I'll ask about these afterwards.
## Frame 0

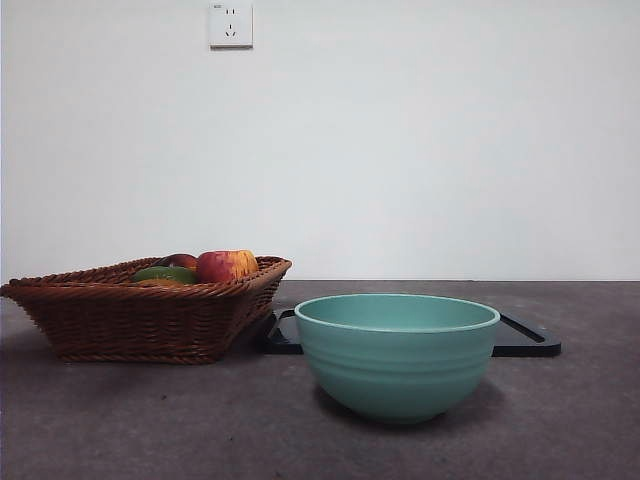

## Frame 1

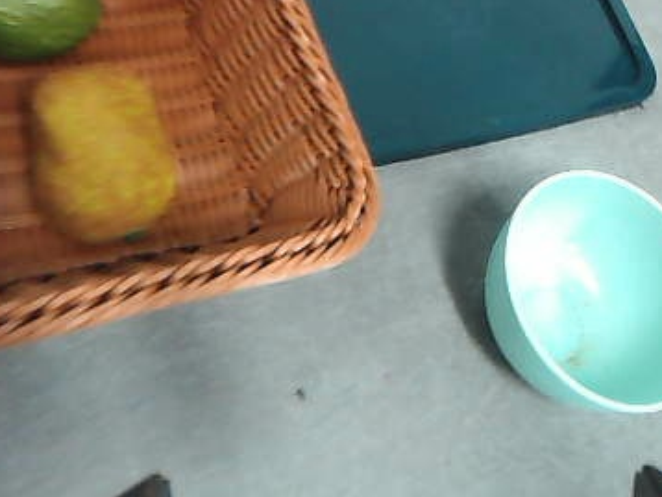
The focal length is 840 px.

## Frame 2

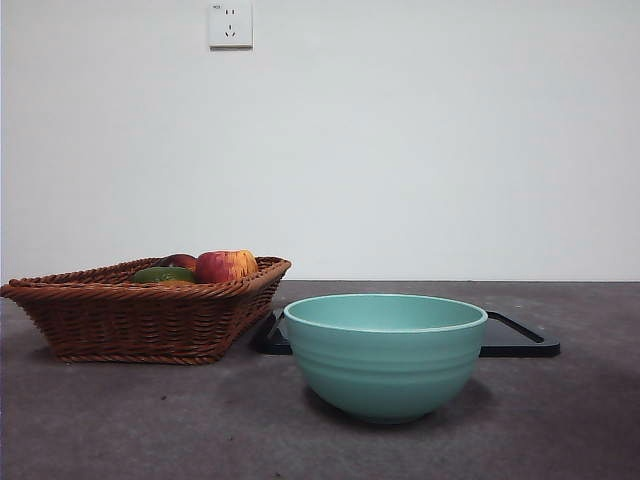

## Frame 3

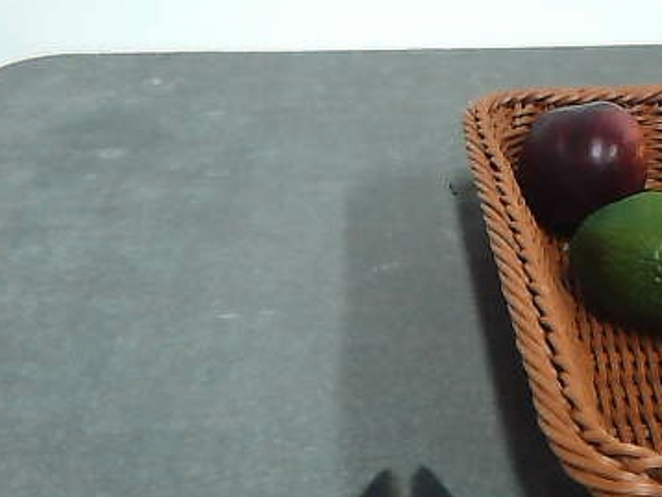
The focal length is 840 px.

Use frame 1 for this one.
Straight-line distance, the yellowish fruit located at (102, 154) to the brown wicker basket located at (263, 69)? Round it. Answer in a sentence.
The distance is about 9cm.
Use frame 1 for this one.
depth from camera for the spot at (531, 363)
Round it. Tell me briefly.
Roughly 38cm from the viewpoint.
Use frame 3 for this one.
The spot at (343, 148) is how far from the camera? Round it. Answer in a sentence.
The depth is 53cm.
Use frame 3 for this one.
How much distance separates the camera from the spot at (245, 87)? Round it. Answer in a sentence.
The depth is 64cm.
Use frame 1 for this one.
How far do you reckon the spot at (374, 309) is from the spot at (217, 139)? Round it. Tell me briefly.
Roughly 11cm.
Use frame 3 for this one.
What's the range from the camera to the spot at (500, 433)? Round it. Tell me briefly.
Looks like 30cm.
